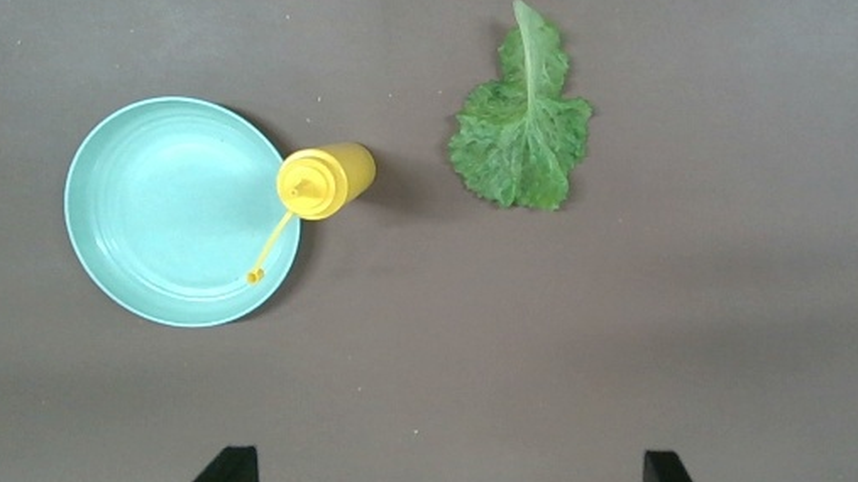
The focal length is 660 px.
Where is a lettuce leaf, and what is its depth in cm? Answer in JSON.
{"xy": [517, 147], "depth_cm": 56.2}
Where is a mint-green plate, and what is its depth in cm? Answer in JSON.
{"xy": [175, 207], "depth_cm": 57.3}
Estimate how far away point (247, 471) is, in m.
0.144
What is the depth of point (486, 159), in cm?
56.9
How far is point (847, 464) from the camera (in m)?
0.636
